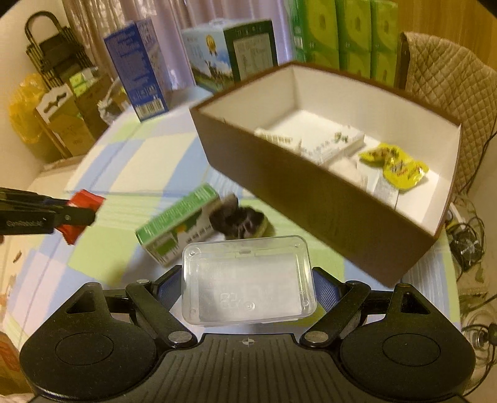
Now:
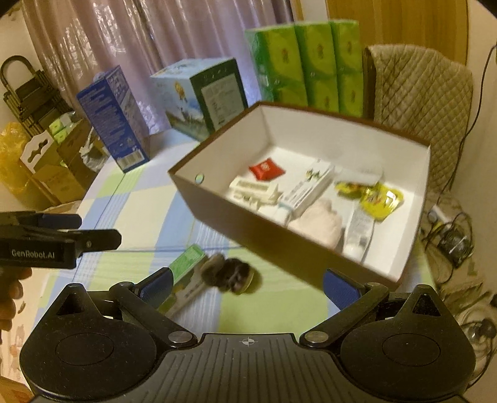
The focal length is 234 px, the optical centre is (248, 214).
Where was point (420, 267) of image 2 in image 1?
[441, 248]
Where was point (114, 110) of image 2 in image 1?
[141, 56]
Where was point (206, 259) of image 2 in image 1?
[217, 199]
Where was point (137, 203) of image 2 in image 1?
[150, 149]
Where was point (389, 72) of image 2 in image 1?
[423, 60]
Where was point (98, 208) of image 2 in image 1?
[109, 153]
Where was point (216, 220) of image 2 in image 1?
[233, 164]
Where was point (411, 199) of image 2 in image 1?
[436, 179]
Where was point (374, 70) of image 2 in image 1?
[408, 55]
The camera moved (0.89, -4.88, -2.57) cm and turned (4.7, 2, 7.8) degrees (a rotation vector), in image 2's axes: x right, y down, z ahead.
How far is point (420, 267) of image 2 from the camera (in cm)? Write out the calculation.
Same point in image 1: (441, 248)
Lens distortion: too large to triangulate
Depth by eye ≈ 26.8 cm
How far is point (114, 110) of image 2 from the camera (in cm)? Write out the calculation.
Same point in image 1: (141, 56)
Lens distortion: too large to triangulate
Depth by eye ≈ 46.7 cm
